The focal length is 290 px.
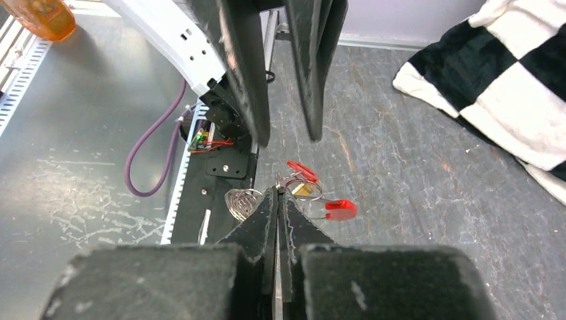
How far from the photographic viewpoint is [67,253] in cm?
43.6

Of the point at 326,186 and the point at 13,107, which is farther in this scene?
the point at 13,107

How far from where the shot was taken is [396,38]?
26.51 inches

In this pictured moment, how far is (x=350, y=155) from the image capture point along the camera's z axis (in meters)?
0.51

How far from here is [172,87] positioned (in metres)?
0.56

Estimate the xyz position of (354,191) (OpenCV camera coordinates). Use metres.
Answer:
(0.123, 0.051, 0.485)

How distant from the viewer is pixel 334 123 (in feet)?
1.77

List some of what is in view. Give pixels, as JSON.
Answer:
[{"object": "thin metal keyring", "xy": [305, 189]}]

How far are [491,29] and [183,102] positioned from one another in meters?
0.55

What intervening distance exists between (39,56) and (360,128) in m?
0.67

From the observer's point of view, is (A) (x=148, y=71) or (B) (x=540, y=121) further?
(A) (x=148, y=71)

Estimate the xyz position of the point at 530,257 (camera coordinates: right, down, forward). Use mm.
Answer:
(388, 150, 445)

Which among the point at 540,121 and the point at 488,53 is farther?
the point at 488,53

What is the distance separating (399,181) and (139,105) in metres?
0.50

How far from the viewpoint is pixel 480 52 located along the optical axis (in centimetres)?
48.4

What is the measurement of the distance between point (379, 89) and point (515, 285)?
0.39m

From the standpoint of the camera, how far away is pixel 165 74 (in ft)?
1.89

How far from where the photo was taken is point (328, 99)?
559 mm
